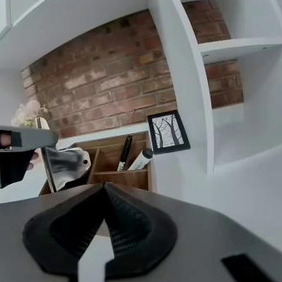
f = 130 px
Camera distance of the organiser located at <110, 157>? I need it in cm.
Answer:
Around 24.6 cm.
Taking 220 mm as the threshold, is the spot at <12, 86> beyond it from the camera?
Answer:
Yes.
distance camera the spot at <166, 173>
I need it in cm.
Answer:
Around 32.0 cm.
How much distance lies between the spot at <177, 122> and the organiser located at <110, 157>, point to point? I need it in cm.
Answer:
Around 28.4 cm.
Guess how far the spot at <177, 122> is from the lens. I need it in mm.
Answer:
Around 440 mm.
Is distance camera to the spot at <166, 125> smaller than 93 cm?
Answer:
Yes.
